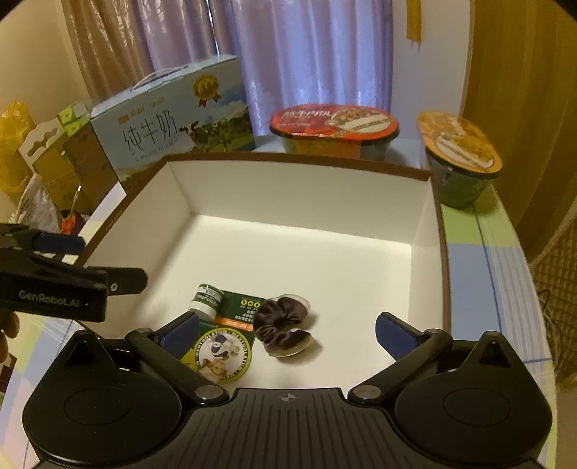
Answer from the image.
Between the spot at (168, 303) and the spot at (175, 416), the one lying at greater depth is the spot at (168, 303).
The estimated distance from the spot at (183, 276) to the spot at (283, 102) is 1.244 m.
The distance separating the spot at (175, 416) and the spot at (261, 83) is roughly 1.449 m.
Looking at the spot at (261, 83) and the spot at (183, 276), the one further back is the spot at (261, 83).
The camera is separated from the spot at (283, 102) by 1.280 m.
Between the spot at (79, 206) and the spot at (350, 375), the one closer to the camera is the spot at (350, 375).
